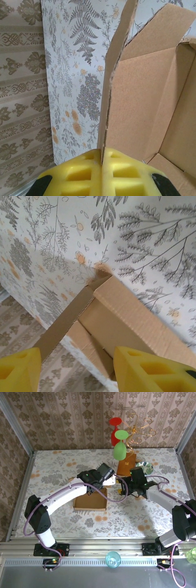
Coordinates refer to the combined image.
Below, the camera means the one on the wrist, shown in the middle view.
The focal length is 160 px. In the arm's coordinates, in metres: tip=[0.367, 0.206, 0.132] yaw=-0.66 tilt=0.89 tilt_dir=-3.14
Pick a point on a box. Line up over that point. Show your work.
Box: pixel (123, 319)
Where the gripper would land: (165, 256)
Error right in the image ≈ 0.000 m
Error up in the image ≈ -0.058 m
Image right, in the arm's axes = (cos(yaw), sin(yaw)) = (cos(-0.66), sin(-0.66)) = (0.790, -0.613)
Image up, in the arm's axes = (-sin(yaw), cos(yaw)) = (0.613, 0.790)
Move = error right × image right + error up × image up = 0.000 × (0.790, -0.613) + (-0.058) × (0.613, 0.790) = (-0.036, -0.046) m
Target = tip + move = (0.367, 0.206) + (-0.036, -0.046) = (0.331, 0.160) m
Distance to move = √((-0.036)² + (-0.046)²) = 0.058 m
Lined up before moving (within 0.02 m)? 0.058 ≥ 0.02, so no
